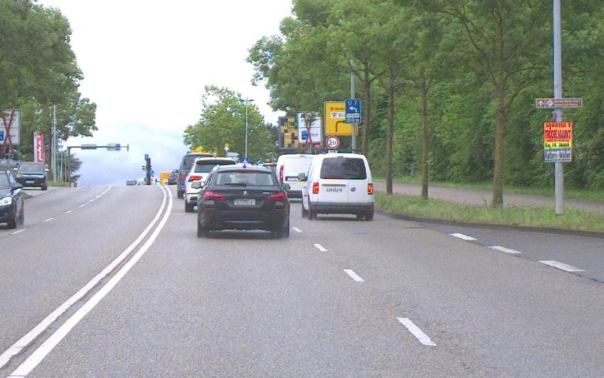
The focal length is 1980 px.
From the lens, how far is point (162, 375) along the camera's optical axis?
13.8 meters

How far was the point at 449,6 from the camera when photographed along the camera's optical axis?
46.7 m

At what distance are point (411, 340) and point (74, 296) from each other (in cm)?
595

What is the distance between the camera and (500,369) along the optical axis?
48.5ft

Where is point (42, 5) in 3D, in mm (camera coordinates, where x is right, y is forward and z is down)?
(-9869, 75231, -6923)

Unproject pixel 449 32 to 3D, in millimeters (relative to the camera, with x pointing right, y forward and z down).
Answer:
(3442, 46251, -3635)

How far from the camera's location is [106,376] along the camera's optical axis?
45.2 feet

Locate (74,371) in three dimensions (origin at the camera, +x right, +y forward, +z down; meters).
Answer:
(-1.62, 14.12, 1.29)

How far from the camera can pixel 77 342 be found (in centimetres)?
1627

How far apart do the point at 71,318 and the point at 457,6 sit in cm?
2897

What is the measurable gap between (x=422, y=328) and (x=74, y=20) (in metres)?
58.2

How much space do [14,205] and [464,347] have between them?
34.1 metres

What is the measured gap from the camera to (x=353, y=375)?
46.0ft

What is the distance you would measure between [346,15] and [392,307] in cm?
4522

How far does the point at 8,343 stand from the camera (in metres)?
16.3

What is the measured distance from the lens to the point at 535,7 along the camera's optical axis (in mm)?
50319

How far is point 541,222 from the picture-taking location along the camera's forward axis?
1696 inches
